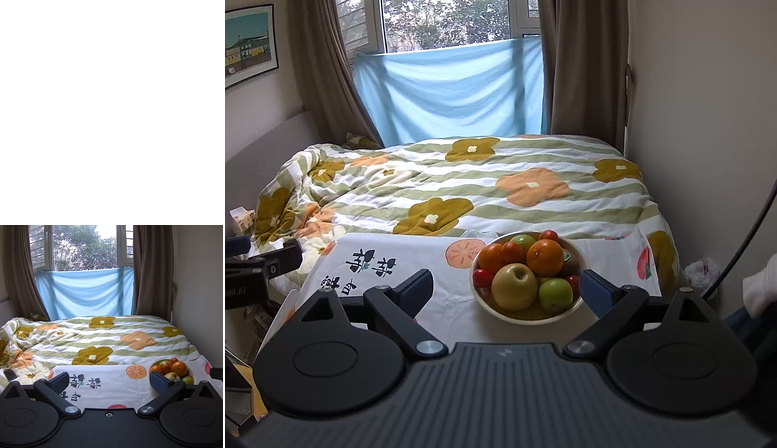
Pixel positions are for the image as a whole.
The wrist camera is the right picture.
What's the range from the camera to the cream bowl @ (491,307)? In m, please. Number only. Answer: 0.374
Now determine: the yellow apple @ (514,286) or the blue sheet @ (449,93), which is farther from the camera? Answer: blue sheet
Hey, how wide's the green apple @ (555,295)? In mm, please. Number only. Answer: 51
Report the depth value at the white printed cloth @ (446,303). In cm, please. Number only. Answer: 41.0
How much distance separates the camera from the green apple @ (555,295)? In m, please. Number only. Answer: 0.357
